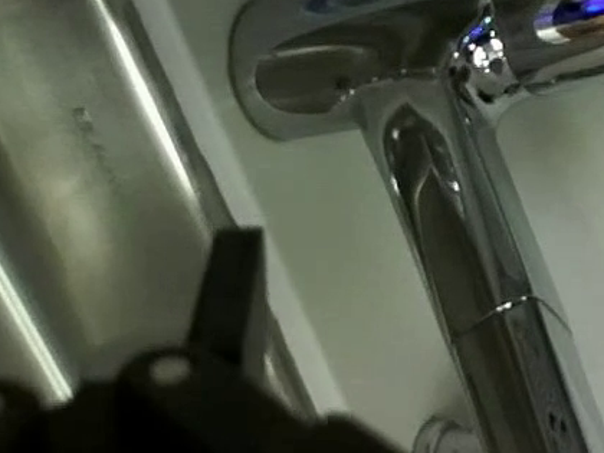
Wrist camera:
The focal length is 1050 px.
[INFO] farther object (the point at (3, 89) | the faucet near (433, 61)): the point at (3, 89)
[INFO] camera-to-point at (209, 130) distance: 0.396m
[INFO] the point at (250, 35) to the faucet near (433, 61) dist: 0.081m
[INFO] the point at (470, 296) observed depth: 0.310m
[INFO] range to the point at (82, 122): 0.402m
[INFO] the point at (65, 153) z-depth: 0.410m
